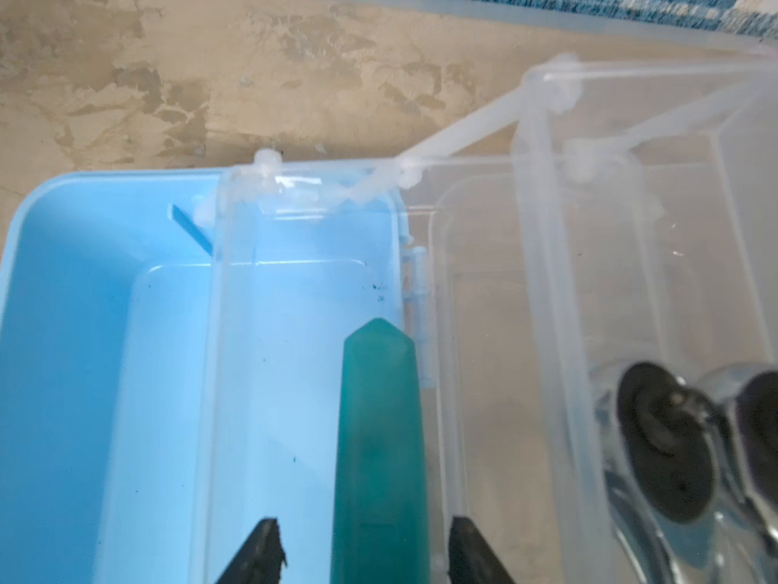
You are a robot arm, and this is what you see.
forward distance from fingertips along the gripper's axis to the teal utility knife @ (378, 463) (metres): 0.024
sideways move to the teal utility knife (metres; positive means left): -0.005
